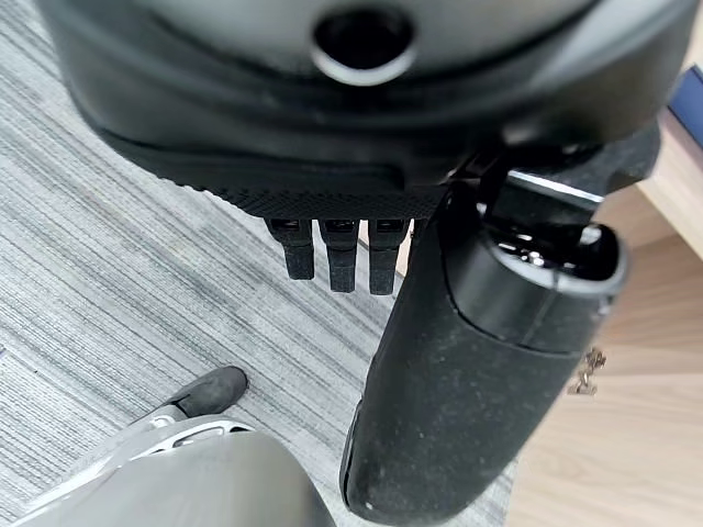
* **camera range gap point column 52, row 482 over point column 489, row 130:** 15.8 inches.
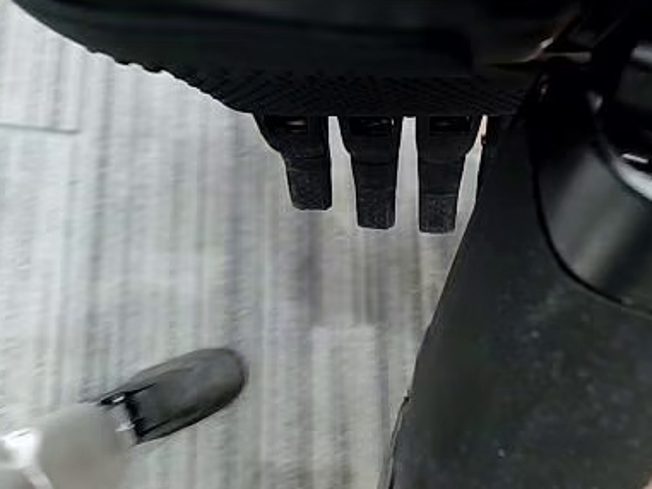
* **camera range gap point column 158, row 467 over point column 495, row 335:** 19.0 inches.
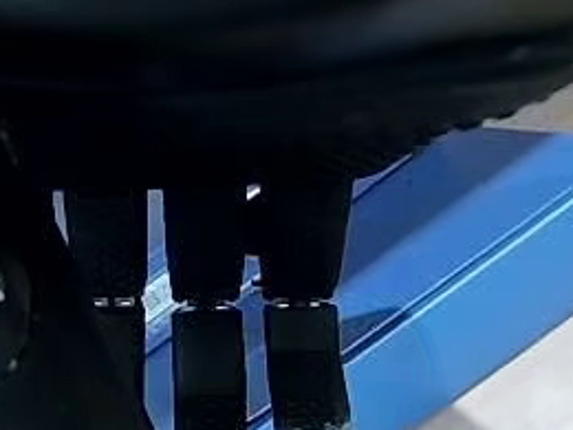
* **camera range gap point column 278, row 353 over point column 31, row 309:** 3.3 inches.
